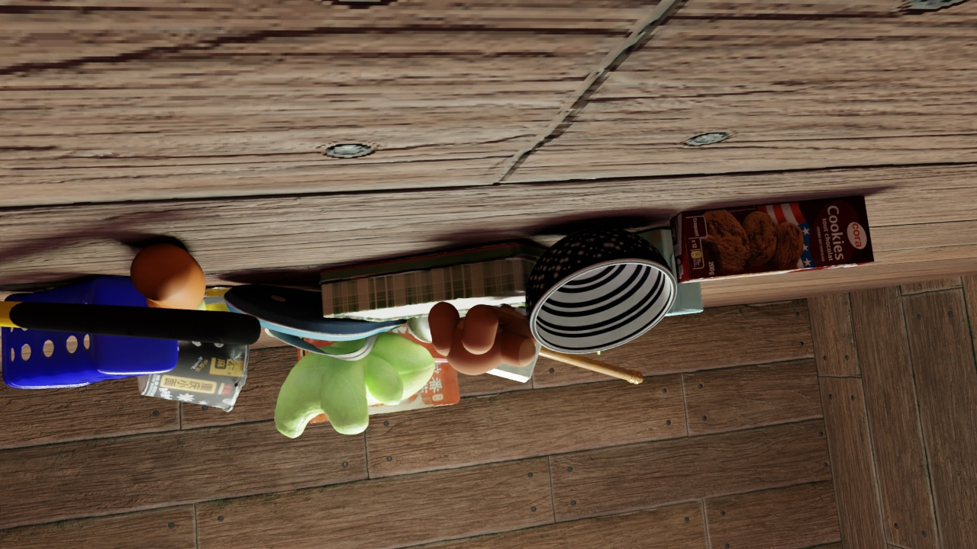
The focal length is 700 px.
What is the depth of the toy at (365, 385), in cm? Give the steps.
Edges: (274, 408), (437, 366)
Actual size ≈ 19.9 cm
Size in pixels = sqrt((437 - 274)^2 + (408 - 366)^2) = 168 px
Depth = focal length * actual size / size in pixels = 700 * 19.9 / 168 = 82.9 cm
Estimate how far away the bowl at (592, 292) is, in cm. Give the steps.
Edges: (526, 291), (677, 291)
Actual size ≈ 12.4 cm
Size in pixels = 677 - 526 = 151 px
Depth = focal length * actual size / size in pixels = 700 * 12.4 / 151 = 57.5 cm
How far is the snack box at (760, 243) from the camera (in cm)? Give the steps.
Edges: (674, 247), (869, 229)
Actual size ≈ 15.2 cm
Size in pixels = sqrt((869 - 674)^2 + (247 - 229)^2) = 196 px
Depth = focal length * actual size / size in pixels = 700 * 15.2 / 196 = 54.3 cm
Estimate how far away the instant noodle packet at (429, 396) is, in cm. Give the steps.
Edges: (309, 421), (459, 400)
Actual size ≈ 21.2 cm
Size in pixels = sqrt((459 - 309)^2 + (421 - 400)^2) = 151 px
Depth = focal length * actual size / size in pixels = 700 * 21.2 / 151 = 98.3 cm
